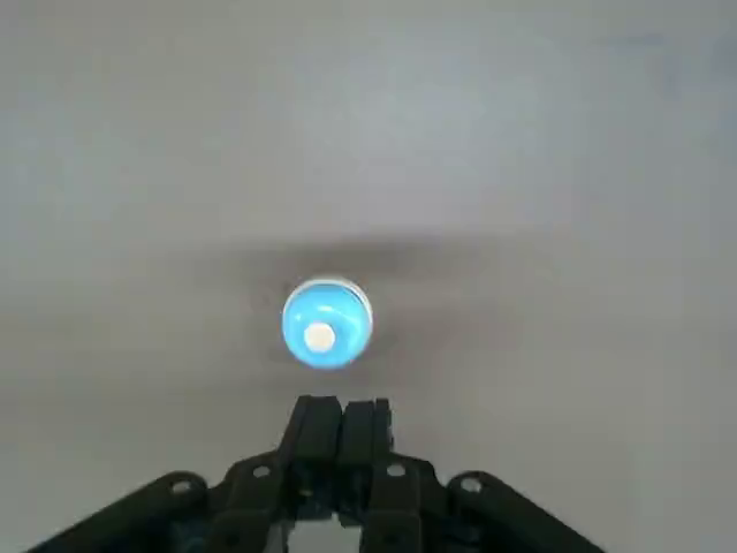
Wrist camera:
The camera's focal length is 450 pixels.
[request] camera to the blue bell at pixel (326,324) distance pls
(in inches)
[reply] 11.2 inches
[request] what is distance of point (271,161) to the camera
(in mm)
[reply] 302 millimetres
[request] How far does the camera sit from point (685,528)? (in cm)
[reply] 35.1 centimetres
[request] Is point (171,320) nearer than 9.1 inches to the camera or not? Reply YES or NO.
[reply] NO
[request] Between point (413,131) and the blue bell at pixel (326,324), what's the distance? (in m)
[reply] 0.139 metres
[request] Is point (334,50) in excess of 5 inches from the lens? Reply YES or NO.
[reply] YES
